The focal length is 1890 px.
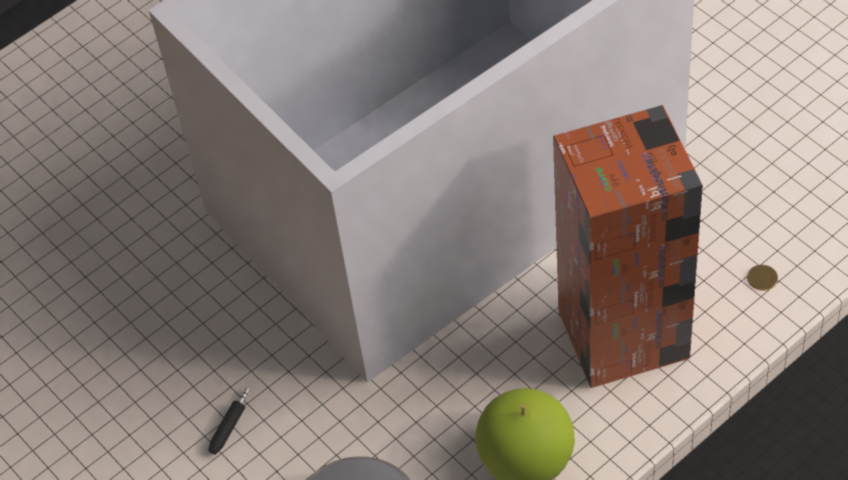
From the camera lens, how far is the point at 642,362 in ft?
4.23

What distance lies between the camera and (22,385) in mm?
1334

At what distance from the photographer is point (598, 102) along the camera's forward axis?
4.186 feet

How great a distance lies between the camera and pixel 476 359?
51.92 inches

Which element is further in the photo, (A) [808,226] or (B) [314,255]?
(A) [808,226]

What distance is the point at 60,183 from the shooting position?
4.720 feet

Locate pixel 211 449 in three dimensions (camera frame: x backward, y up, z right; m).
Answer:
(-1.283, -0.142, -0.144)

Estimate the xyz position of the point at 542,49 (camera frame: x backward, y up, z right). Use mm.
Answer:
(-1190, 120, 75)

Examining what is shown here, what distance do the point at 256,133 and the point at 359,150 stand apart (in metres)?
0.24

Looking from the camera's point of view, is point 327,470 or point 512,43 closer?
point 327,470

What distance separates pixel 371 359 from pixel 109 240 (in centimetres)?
23.9

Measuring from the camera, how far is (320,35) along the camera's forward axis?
4.434 feet

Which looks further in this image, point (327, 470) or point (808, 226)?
point (808, 226)

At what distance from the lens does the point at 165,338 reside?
4.425ft

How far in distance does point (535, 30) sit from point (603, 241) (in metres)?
0.35

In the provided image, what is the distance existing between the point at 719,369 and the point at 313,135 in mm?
354

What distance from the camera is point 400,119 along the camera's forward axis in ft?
4.75
